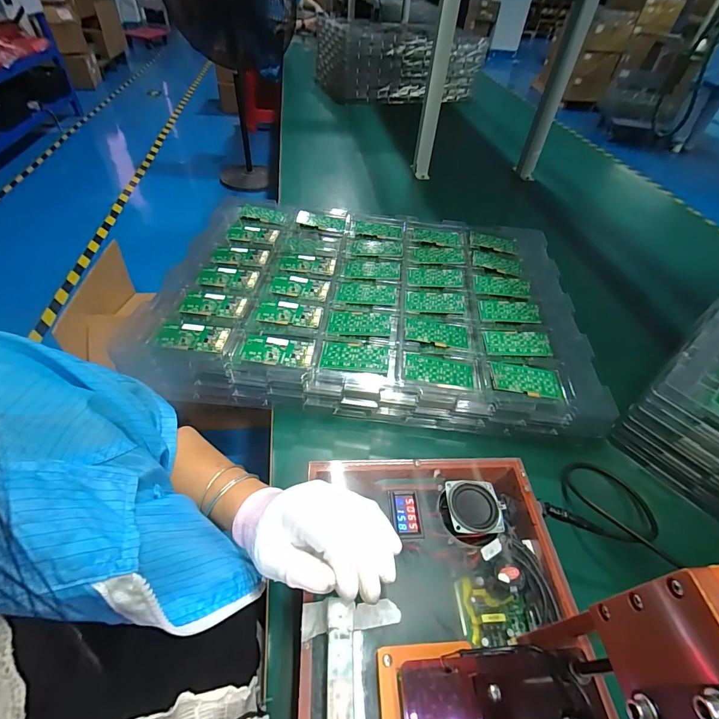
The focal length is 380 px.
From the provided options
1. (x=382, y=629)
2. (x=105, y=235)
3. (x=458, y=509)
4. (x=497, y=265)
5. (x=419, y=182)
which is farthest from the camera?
(x=105, y=235)

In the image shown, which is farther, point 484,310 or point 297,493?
point 484,310

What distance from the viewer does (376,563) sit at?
11.48 inches

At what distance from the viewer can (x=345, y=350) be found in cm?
53.1

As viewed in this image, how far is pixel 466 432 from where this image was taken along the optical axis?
0.538 m

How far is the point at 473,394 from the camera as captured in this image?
49.1 cm

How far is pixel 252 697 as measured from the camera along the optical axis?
26.2 centimetres

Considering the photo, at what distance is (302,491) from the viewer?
31.6 cm

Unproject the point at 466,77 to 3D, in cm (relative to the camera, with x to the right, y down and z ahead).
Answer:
(48.5, -127.5, 166.6)

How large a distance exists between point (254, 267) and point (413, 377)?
338 mm

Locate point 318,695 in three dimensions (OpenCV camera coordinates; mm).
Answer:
(-30, 246, 280)

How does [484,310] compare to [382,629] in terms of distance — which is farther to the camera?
[484,310]

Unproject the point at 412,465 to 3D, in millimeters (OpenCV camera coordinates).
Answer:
(58, 115, 411)

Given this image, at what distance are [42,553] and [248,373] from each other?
337 millimetres

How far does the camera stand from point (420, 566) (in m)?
0.343

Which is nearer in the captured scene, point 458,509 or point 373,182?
point 458,509

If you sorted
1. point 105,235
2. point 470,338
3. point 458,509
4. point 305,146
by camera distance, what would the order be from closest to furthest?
point 458,509 < point 470,338 < point 305,146 < point 105,235

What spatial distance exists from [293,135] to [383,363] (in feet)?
3.727

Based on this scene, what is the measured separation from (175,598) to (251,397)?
306 mm

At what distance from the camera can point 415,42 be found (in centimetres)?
160.1

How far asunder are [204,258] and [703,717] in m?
0.713

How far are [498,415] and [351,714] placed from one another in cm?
34.9

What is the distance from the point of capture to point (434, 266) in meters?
0.679
